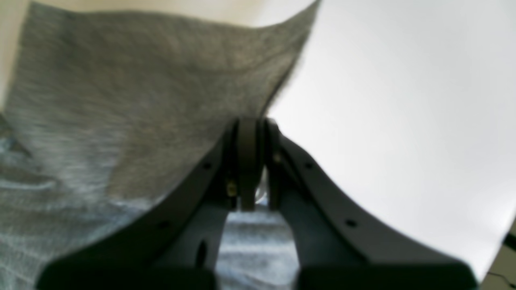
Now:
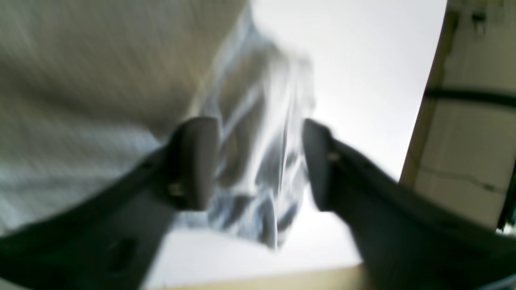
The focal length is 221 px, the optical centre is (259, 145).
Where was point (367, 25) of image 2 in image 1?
[468, 192]
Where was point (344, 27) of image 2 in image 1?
[442, 191]
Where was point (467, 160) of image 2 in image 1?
out of view
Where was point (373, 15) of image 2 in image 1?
[475, 183]
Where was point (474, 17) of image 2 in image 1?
out of view
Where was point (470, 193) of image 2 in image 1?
out of view
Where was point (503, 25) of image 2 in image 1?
out of view
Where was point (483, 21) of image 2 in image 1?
out of view
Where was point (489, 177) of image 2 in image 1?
out of view
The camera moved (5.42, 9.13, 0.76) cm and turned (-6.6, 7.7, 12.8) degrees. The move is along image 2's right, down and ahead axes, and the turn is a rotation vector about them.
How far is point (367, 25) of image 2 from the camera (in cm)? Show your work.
Same point in image 1: (468, 192)
Lens distortion: small
Without the rotation = (468, 192) rotated by (6.6, -7.7, -12.8) degrees = (419, 124)
Disparity in y = 124 - 25 = 99 px
Pixels from centre = 124 - 145 = -21 px
Depth = (focal length · move down - pixels from centre · move ahead) / disparity = (221 · 9.13 - (-21) · 0.76) / 99 = (2017.73 - (-15.96)) / 99 = 2033.69 / 99 = 20.5 cm
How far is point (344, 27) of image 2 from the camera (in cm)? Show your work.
Same point in image 1: (442, 191)
Lens distortion: small
Without the rotation = (442, 191) rotated by (6.6, -7.7, -12.8) degrees = (398, 128)
Disparity in y = 128 - 27 = 101 px
Pixels from centre = 128 - 145 = -17 px
Depth = (focal length · move down - pixels from centre · move ahead) / disparity = (221 · 9.13 - (-17) · 0.76) / 101 = (2017.73 - (-12.92)) / 101 = 2030.65 / 101 = 20.1 cm
